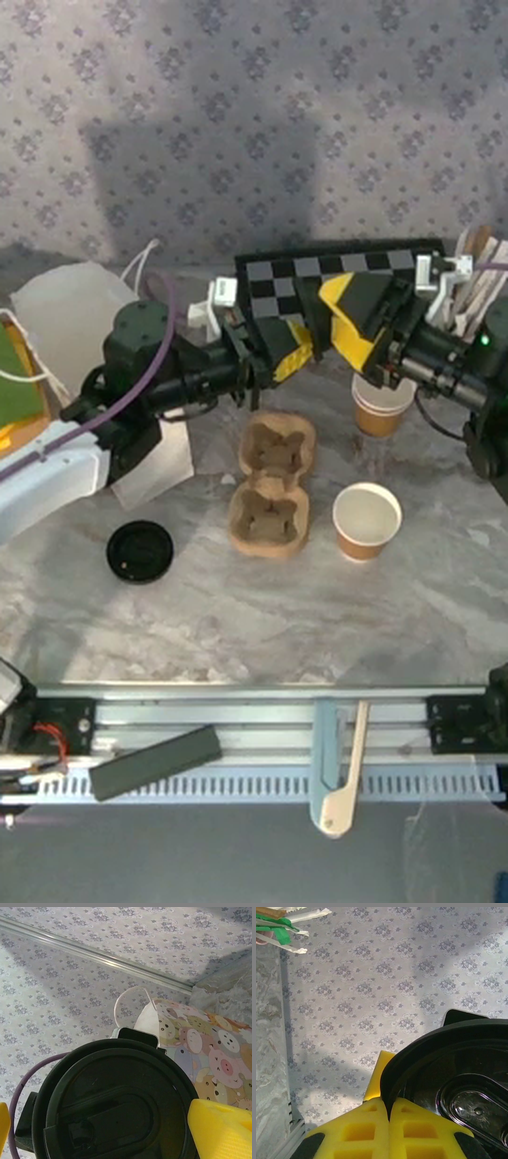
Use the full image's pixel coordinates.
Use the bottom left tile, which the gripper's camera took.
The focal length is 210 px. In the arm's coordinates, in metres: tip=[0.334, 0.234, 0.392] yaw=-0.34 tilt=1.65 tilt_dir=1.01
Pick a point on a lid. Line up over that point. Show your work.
Lid: pixel (112, 1106)
Where the gripper would land: (118, 1116)
Error right in the picture ~ 0.001 m
Error up in the picture ~ 0.006 m
Picture right, in the arm's axes = (cos(yaw), sin(yaw)) = (cos(-0.34), sin(-0.34)) = (0.943, -0.333)
Picture up, in the arm's axes = (-sin(yaw), cos(yaw)) = (0.333, 0.943)
Move = error right * picture right + error up * picture up = 0.001 * (0.943, -0.333) + 0.006 * (0.333, 0.943) = (0.003, 0.005) m
New position = tip + move = (0.334, 0.234) + (0.003, 0.005) = (0.337, 0.239) m
Distance to move = sqrt(0.003**2 + 0.005**2) = 0.006 m
Lined up already (within 0.02 m)? 0.006 < 0.02, so yes
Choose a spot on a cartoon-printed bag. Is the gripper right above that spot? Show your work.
Cartoon-printed bag: pixel (201, 1049)
Where the gripper would land: (118, 1116)
Error right in the picture ~ 0.021 m
Error up in the picture ~ 0.224 m
Picture right, in the arm's axes = (cos(yaw), sin(yaw)) = (cos(-0.34), sin(-0.34)) = (0.943, -0.333)
Picture up, in the arm's axes = (-sin(yaw), cos(yaw)) = (0.333, 0.943)
Move = error right * picture right + error up * picture up = 0.021 * (0.943, -0.333) + 0.224 * (0.333, 0.943) = (0.094, 0.204) m
New position = tip + move = (0.334, 0.234) + (0.094, 0.204) = (0.428, 0.438) m
Distance to move = sqrt(0.094**2 + 0.204**2) = 0.225 m
Lined up (within 0.02 m)? 0.225 >= 0.02, so no
